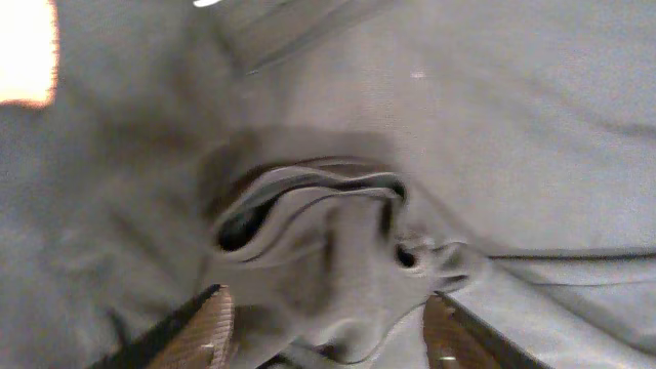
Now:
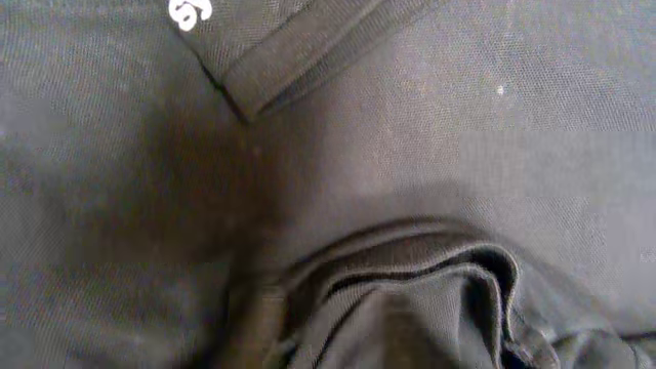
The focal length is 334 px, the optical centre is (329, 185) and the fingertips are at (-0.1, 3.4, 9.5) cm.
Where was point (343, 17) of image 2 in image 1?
[316, 11]
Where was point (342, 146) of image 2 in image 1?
[306, 100]
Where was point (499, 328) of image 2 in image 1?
[393, 229]
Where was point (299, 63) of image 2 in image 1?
[283, 38]
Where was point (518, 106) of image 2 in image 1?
[430, 88]
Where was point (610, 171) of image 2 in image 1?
[486, 142]
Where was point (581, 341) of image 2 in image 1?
[452, 250]
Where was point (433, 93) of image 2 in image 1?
[372, 71]
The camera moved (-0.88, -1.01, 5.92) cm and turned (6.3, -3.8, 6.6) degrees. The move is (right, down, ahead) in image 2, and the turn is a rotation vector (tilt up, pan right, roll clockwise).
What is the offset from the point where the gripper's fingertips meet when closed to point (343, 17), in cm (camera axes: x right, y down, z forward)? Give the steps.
In image 1: (316, 11)
Lens distortion: small
Without the rotation = (316, 11) rotated by (-6.3, 3.8, -6.6) degrees = (321, 57)
Shift in y = 57 - 17 = 40 px
Pixels from centre = 57 - 185 = -128 px
Depth = (focal length * move down - pixels from centre * move ahead) / shift = (334 * (-1.01) - (-128) * 5.92) / 40 = (-337.34 - (-757.76)) / 40 = 420.42 / 40 = 10.5 cm
Right of the camera = (x - centre x) * depth / focal length = (343 - 329) * 10.5 / 334 = 0.4 cm
Down from the camera = (y - centre y) * depth / focal length = (17 - 185) * 10.5 / 334 = -5.3 cm
From the fingertips = (right, down, depth) - fingertips = (0.4, -5.3, 10.5) - (-0.1, 3.4, 9.5) = (0.5, -8.7, 1.0) cm
Between the fingers? no
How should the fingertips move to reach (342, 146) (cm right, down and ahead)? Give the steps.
In image 1: (306, 100)
Lens distortion: small
Without the rotation = (306, 100) rotated by (-6.3, 3.8, -6.6) degrees = (321, 140)
Shift in x = 321 - 342 = -21 px
Pixels from centre = 321 - 329 = -8 px
Depth = (focal length * move right - pixels from centre * move ahead) / shift = (334 * (-0.88) - (-8) * 5.92) / (-21) = (-293.92 - (-47.36)) / (-21) = -246.56 / (-21) = 11.7 cm
Right of the camera = (x - centre x) * depth / focal length = (342 - 329) * 11.7 / 334 = 0.5 cm
Down from the camera = (y - centre y) * depth / focal length = (146 - 185) * 11.7 / 334 = -1.4 cm
From the fingertips = (right, down, depth) - fingertips = (0.5, -1.4, 11.7) - (-0.1, 3.4, 9.5) = (0.6, -4.8, 2.2) cm
Between the fingers? no
